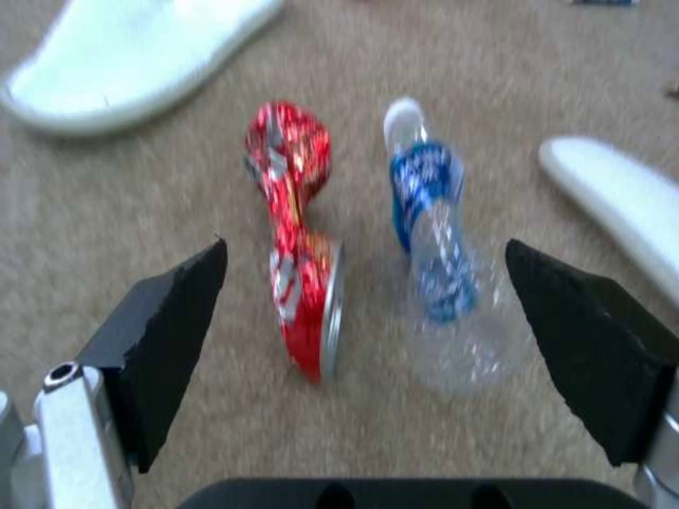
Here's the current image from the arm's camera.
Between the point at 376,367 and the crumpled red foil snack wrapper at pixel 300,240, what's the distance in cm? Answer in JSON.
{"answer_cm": 6.8}
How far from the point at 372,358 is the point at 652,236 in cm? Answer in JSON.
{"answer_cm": 19.1}
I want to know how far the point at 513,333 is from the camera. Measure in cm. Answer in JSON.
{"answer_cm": 20.6}
